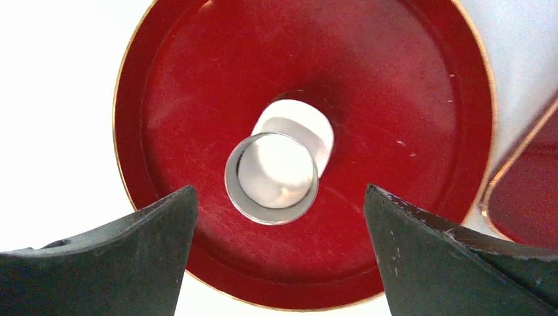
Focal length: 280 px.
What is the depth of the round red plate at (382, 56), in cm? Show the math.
True span ≈ 29.5 cm
Edges: (117, 154), (488, 154)
Span in the image = 488 - 117 = 371 px
Depth = focal length × true span / span in the image = 280 × 29.5 / 371 = 22.3 cm
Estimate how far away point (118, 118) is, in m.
0.231
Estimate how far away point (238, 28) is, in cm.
24.0
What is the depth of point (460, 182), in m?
0.229
